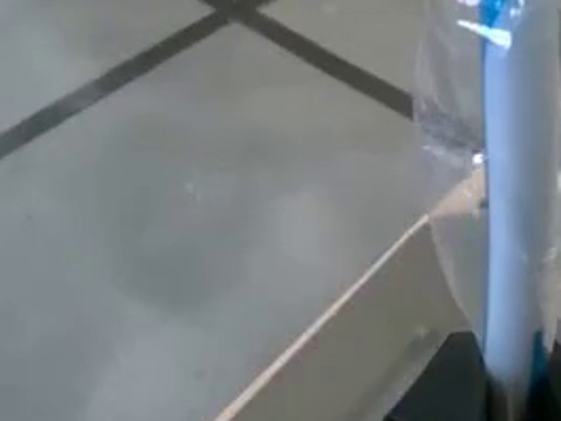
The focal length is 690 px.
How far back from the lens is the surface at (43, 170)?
Approximately 167.5 cm.
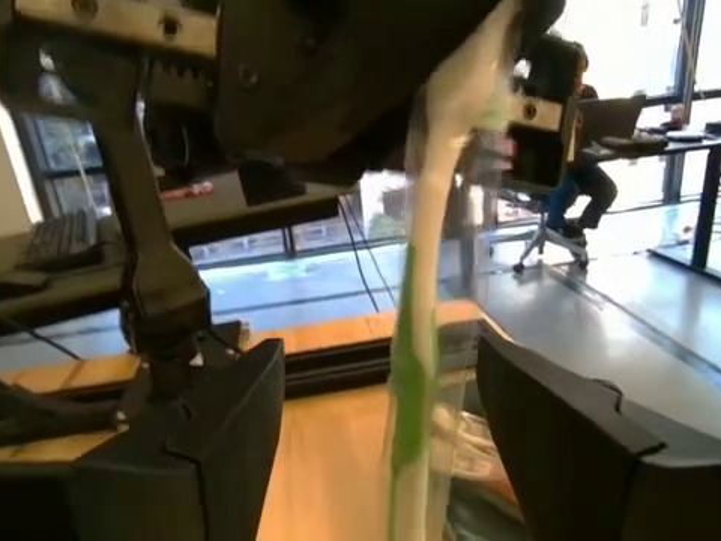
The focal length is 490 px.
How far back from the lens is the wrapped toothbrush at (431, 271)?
Approximately 9.5 cm.
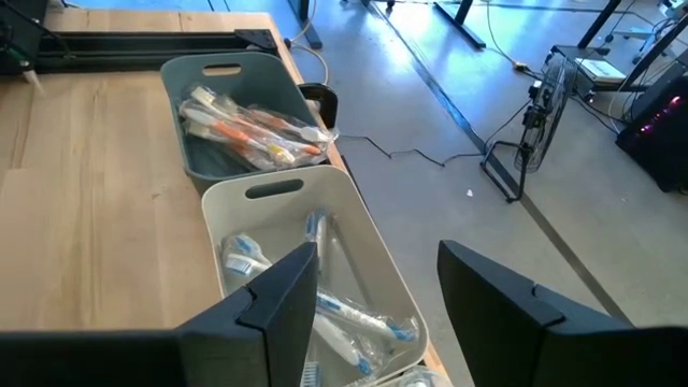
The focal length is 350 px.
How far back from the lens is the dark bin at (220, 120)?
Approximately 38.6 cm.
